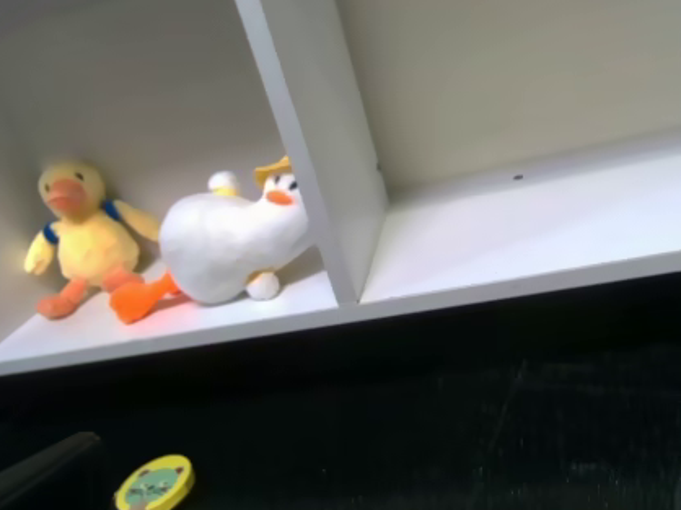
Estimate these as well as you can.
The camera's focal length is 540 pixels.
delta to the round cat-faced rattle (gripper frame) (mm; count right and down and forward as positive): -135, 199, 159
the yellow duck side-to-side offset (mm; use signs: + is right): -239
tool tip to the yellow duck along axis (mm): 340
